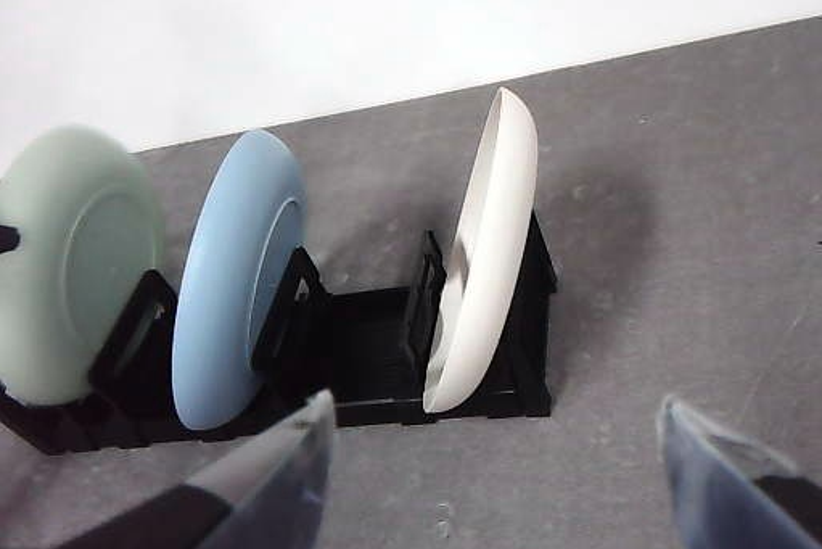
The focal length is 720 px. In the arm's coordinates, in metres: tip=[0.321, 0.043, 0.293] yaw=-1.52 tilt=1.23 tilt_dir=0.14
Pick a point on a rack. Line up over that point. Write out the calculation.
Rack: pixel (357, 345)
Going straight down, the gripper lands: below the image
Error right in the image ≈ -0.173 m
Error up in the image ≈ 0.293 m
Image right, in the arm's axes = (cos(yaw), sin(yaw)) = (cos(-1.52), sin(-1.52)) = (0.051, -0.999)
Image up, in the arm's axes = (-sin(yaw), cos(yaw)) = (0.999, 0.051)
Move = error right × image right + error up × image up = -0.173 × (0.051, -0.999) + 0.293 × (0.999, 0.051) = (0.284, 0.188) m
New position = tip + move = (0.321, 0.043) + (0.284, 0.188) = (0.605, 0.231) m
Length of the move = √(0.284² + 0.188²) = 0.341 m
Already lined up (within 0.02 m)? 0.341 ≥ 0.02, so no
